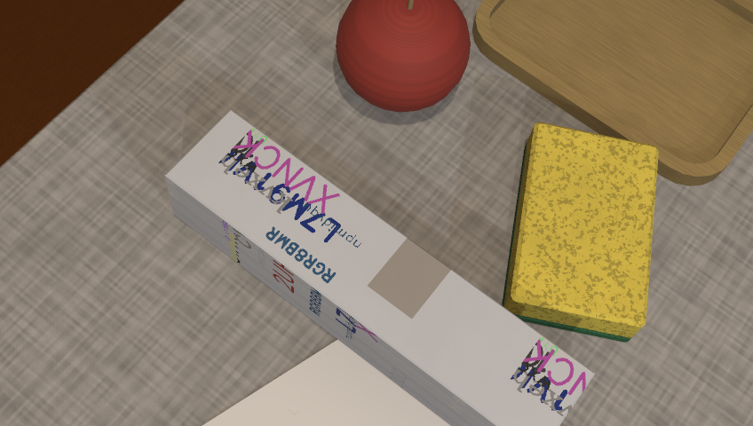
From the camera's viewpoint, the farther of the sponge seen at <582, 232> and the spot at pixel <88, 84> is the spot at pixel <88, 84>.
Seen from the camera, the box seen at <370, 283> lies at a depth of 43.8 cm.
The camera depth at the spot at pixel <626, 244> is 47.7 cm.
The estimated depth of the spot at pixel <238, 217> from the camera is 44.7 cm.
The extra depth of the spot at pixel <393, 219> over the spot at pixel <488, 375> is 7.7 cm.
The z-distance from the camera to the spot at pixel <240, 138> is 46.4 cm.
The direct distance between the sponge seen at <582, 232> and the box seen at <370, 283> works out to 11.1 cm.
Measured from the camera, the spot at pixel <376, 268> is 44.2 cm away.
